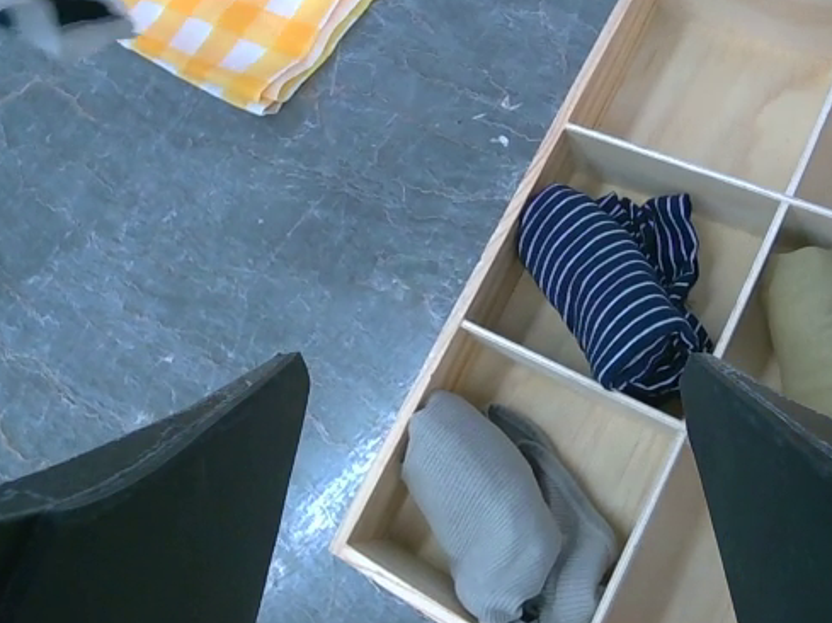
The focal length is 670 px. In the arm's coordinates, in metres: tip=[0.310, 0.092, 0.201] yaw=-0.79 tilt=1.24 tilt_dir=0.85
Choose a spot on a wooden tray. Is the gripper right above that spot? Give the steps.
Wooden tray: pixel (820, 58)
Where the gripper would land: (574, 460)
Error right in the image ≈ 0.143 m
Error up in the image ≈ 0.199 m
Image right, in the arm's axes = (cos(yaw), sin(yaw)) = (cos(-0.79), sin(-0.79)) = (0.704, -0.710)
Image up, in the arm's axes = (-sin(yaw), cos(yaw)) = (0.710, 0.704)
Move = error right × image right + error up × image up = 0.143 × (0.704, -0.710) + 0.199 × (0.710, 0.704) = (0.242, 0.039) m
New position = tip + move = (0.310, 0.092) + (0.242, 0.039) = (0.552, 0.131) m
Distance to move = √(0.242² + 0.039²) = 0.245 m
Lined up (within 0.02 m)? 0.245 ≥ 0.02, so no
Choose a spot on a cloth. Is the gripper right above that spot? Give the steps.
Cloth: pixel (613, 262)
Where the gripper would land: (574, 460)
Error right in the image ≈ 0.027 m
Error up in the image ≈ 0.074 m
Image right, in the arm's axes = (cos(yaw), sin(yaw)) = (cos(-0.79), sin(-0.79)) = (0.704, -0.710)
Image up, in the arm's axes = (-sin(yaw), cos(yaw)) = (0.710, 0.704)
Move = error right × image right + error up × image up = 0.027 × (0.704, -0.710) + 0.074 × (0.710, 0.704) = (0.072, 0.033) m
New position = tip + move = (0.310, 0.092) + (0.072, 0.033) = (0.382, 0.125) m
Distance to move = √(0.072² + 0.033²) = 0.079 m
Lined up (within 0.02 m)? 0.079 ≥ 0.02, so no
